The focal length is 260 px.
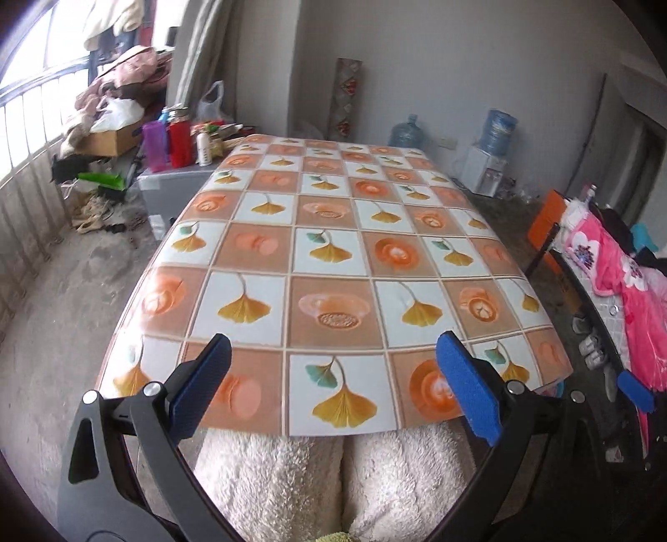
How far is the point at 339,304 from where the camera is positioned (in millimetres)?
278

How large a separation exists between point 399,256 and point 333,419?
0.236 metres

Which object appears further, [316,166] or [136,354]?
[316,166]

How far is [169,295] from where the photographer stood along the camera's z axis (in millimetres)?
245

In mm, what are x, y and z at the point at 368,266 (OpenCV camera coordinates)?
(43, 0, 329)

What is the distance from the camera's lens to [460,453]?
17.9 centimetres

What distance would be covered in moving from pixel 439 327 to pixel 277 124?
50.36 inches

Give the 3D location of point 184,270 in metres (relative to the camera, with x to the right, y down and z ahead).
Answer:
(-0.185, 0.005, 0.276)

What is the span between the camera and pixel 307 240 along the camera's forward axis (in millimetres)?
351

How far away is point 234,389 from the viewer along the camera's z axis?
0.190 m

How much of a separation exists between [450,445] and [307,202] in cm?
40.4

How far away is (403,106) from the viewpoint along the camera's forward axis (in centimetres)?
160.6

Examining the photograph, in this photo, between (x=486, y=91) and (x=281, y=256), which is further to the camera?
(x=486, y=91)

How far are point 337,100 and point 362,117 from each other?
0.980ft

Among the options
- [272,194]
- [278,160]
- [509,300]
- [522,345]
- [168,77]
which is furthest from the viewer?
[168,77]

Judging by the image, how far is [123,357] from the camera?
17.9 centimetres

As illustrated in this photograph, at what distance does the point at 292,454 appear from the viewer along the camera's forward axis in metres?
0.171

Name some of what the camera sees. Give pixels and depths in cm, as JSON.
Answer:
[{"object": "table", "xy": [333, 250], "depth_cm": 34.4}]
